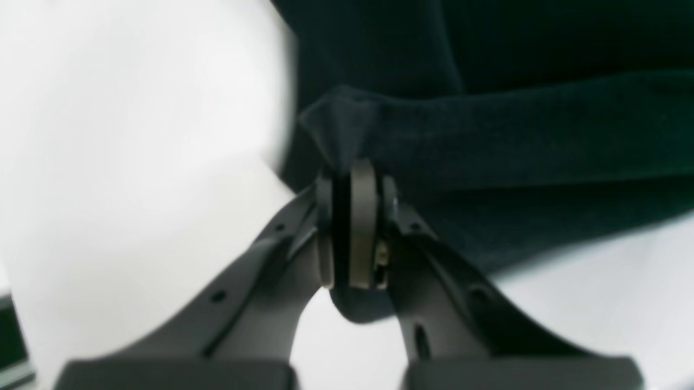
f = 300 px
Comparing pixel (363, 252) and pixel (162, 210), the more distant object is pixel (162, 210).
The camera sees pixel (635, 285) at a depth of 6 inches.
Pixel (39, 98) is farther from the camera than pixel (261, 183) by 2 inches.
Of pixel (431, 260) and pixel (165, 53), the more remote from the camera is pixel (165, 53).
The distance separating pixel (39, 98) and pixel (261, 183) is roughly 10 inches.
